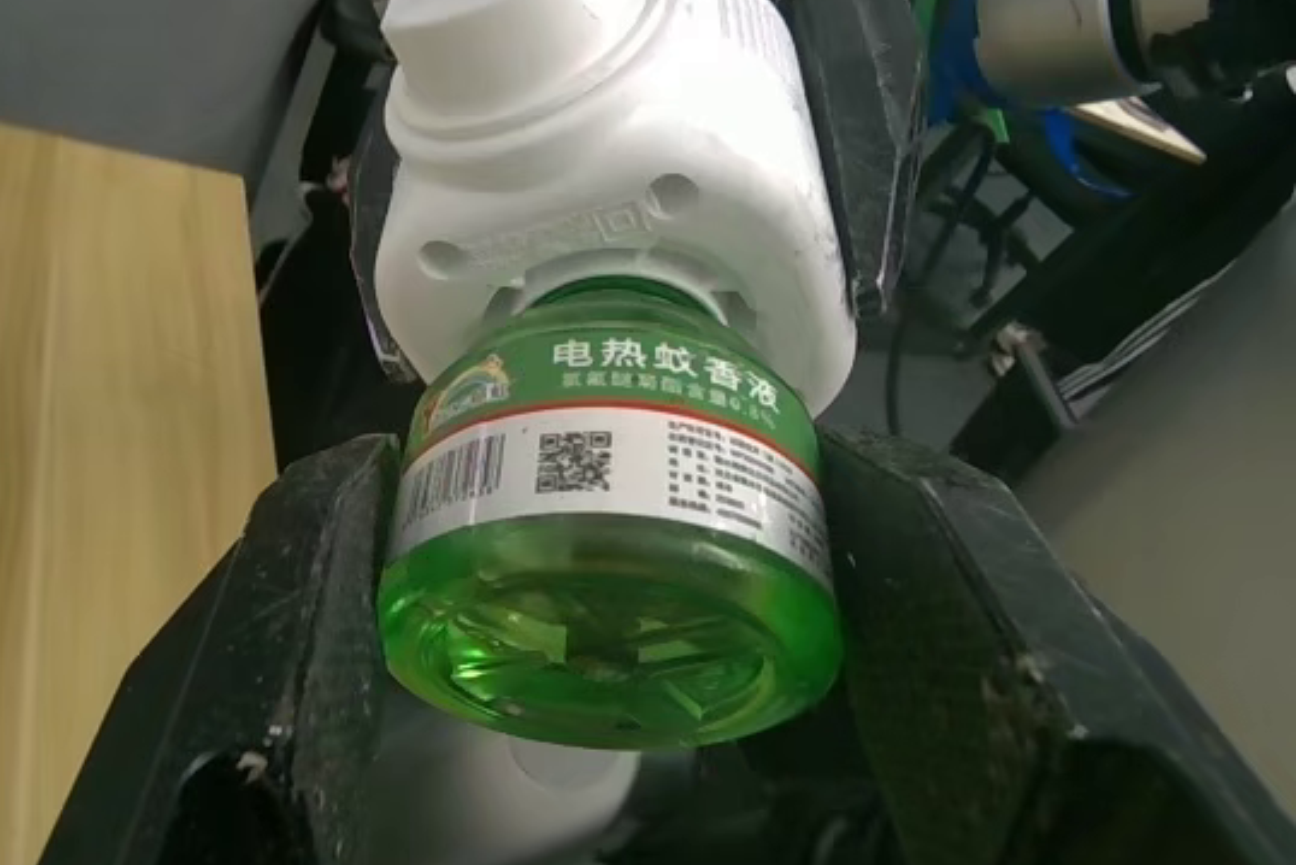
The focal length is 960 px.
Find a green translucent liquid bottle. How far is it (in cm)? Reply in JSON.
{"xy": [608, 577], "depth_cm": 7.4}
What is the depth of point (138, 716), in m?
0.061
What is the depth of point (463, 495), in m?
0.078
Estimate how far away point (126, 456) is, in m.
0.416
